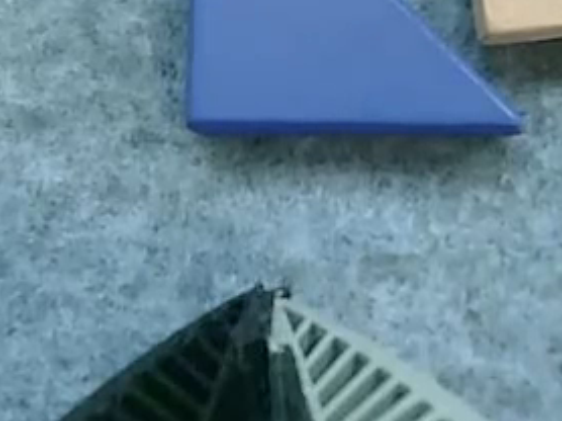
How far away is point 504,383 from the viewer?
13.0 centimetres

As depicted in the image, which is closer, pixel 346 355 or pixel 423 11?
pixel 346 355

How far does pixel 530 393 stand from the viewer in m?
0.13

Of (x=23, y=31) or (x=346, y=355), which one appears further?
(x=23, y=31)

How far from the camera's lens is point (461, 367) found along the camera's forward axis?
5.16 inches

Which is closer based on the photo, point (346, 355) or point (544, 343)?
point (346, 355)

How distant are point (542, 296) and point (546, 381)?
0.039 ft

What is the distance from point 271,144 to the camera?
5.32 inches

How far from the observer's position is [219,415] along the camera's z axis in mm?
107

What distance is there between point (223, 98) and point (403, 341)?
0.142ft

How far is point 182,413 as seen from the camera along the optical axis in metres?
0.10

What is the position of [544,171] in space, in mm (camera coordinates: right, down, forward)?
(39, -6, 132)

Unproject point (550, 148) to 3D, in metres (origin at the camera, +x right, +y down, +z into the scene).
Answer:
(0.040, -0.009, 0.132)

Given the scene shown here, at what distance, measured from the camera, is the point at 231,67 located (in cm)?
12.8

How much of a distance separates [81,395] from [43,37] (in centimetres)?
5.4

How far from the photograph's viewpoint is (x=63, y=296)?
0.14m

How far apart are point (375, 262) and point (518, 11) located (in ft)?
0.13

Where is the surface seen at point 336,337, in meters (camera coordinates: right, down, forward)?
(0.007, 0.016, 0.113)

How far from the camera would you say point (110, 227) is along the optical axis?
5.38 inches

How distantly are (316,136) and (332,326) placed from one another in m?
0.03

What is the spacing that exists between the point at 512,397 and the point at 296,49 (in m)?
0.06
